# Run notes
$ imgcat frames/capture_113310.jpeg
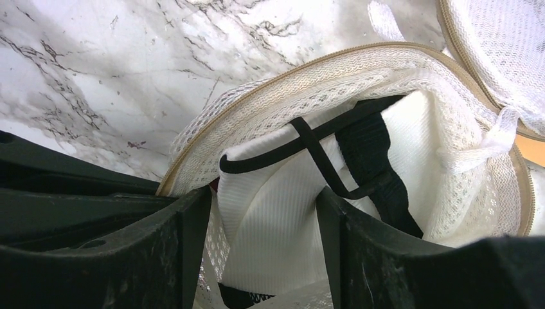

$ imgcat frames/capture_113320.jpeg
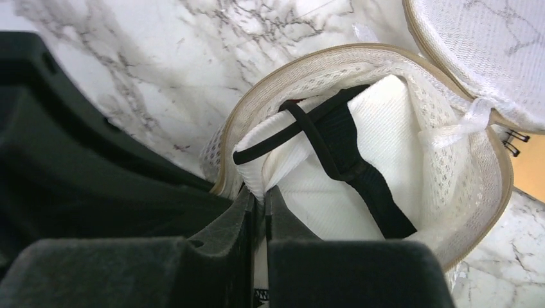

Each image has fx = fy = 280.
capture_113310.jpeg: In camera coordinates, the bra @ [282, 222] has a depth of 5.0 inches.
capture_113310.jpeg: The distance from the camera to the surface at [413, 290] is 2.1 inches.
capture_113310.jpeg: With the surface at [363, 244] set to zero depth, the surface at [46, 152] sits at 1.1 inches.
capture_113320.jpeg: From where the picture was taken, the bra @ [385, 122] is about 5.5 inches away.
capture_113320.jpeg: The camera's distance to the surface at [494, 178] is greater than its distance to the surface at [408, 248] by 3.8 inches.
